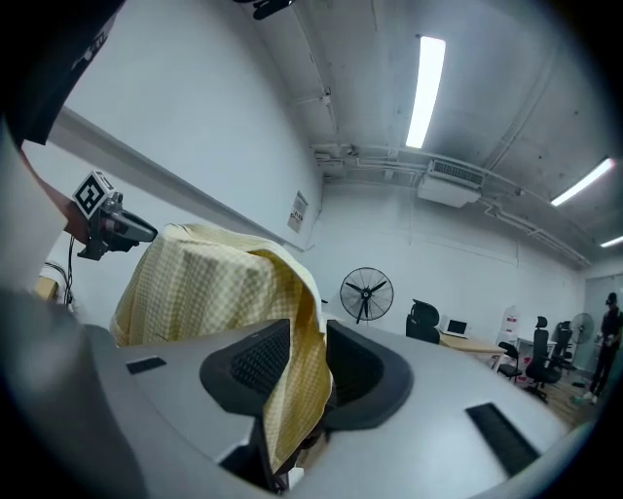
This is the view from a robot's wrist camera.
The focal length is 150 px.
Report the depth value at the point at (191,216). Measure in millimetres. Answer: The camera sees the point at (191,216) at a depth of 971 millimetres.
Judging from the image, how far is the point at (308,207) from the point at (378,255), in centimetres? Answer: The Euclidean distance from the point at (308,207) to the point at (378,255) measures 148.5 centimetres.
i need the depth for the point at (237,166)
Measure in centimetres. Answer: From the lens, the point at (237,166) is about 111.8 centimetres away.
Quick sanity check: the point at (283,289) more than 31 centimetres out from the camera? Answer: no
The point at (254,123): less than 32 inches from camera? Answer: no
